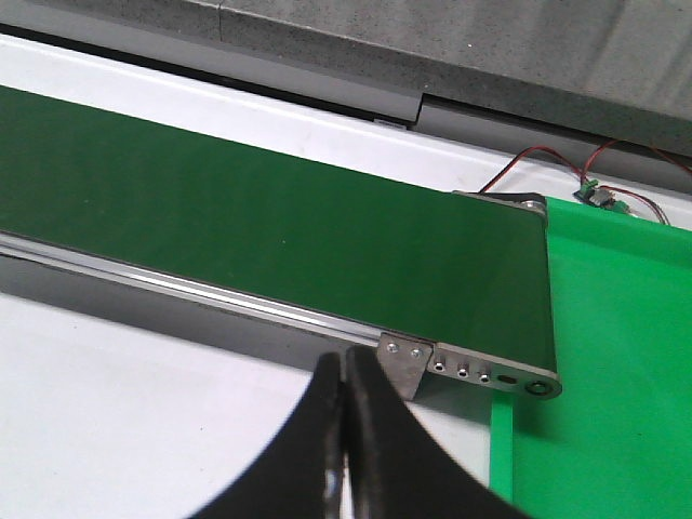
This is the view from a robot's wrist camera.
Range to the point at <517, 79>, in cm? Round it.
53 cm or so.

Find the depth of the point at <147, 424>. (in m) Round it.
0.34 m or so.

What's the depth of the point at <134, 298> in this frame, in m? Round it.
That's 0.39 m.

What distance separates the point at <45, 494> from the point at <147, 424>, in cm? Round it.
Roughly 6 cm in a straight line.

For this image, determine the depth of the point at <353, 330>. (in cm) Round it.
It's roughly 34 cm from the lens.

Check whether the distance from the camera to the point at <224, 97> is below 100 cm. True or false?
True

